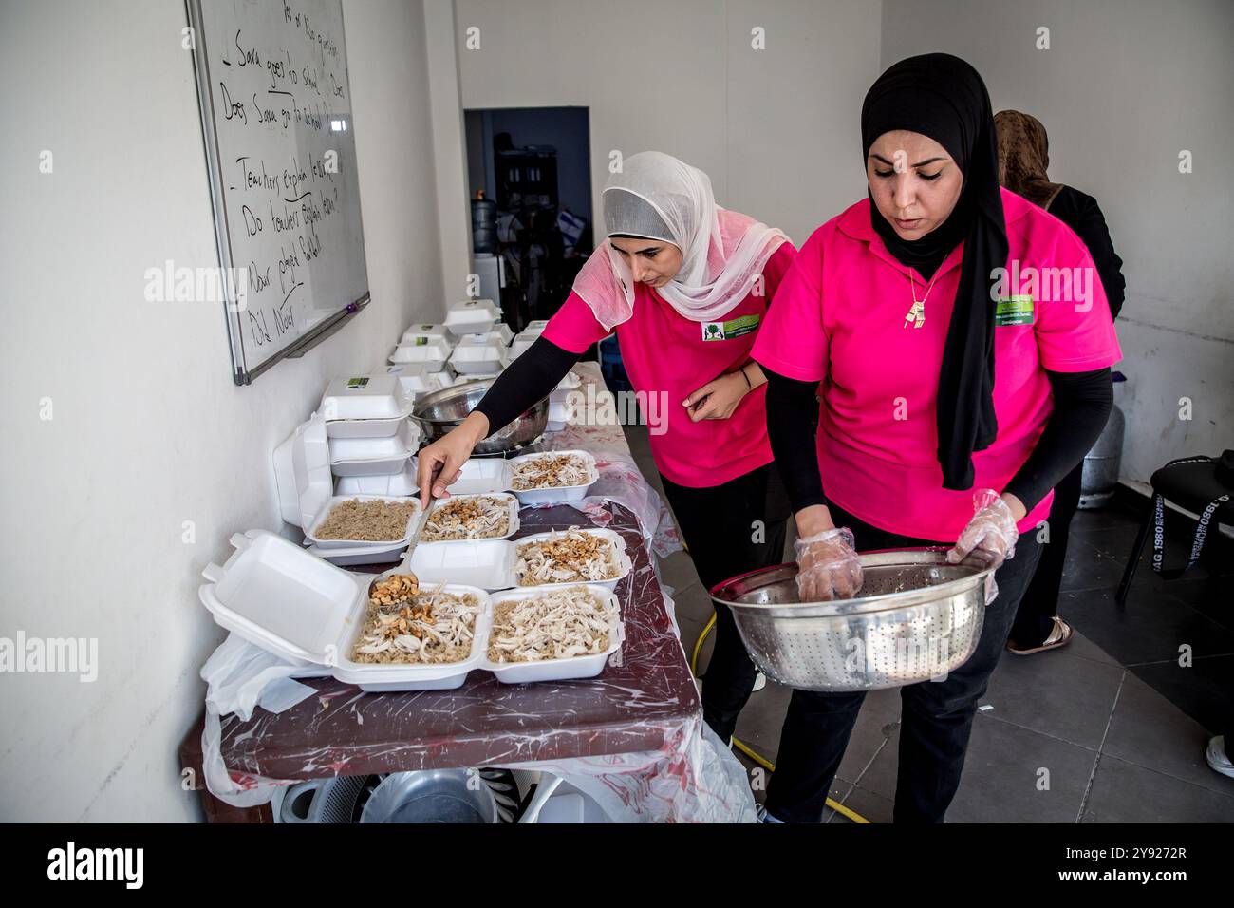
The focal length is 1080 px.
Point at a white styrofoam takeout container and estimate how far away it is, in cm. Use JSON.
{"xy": [316, 614], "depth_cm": 170.3}
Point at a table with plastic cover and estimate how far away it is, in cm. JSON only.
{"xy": [489, 706], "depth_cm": 154.7}
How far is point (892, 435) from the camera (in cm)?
173.1
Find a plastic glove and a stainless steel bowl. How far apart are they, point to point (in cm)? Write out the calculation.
Plastic glove: pixel (987, 538), depth ≈ 152.2 cm
Stainless steel bowl: pixel (862, 628), depth ≈ 138.2 cm
Gap in the image plane ≈ 23.5 cm
Depth gap = 152.2 − 138.2 = 14.0 cm
Straight-line distance = √(gap in the image plane² + depth gap²) = √(23.5² + 14.0²) = 27.4 cm
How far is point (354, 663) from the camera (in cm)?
156.7
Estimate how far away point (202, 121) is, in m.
1.77
